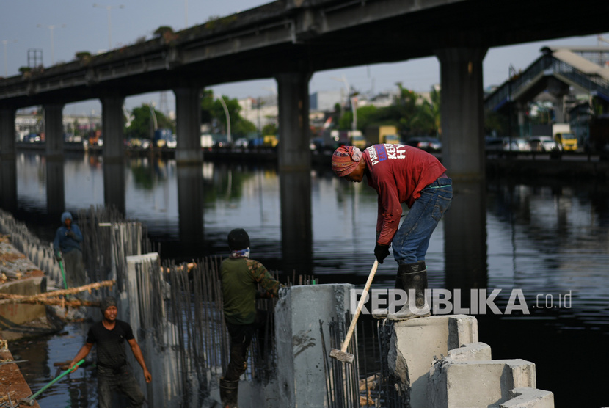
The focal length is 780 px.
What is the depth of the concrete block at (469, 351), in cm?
593.8
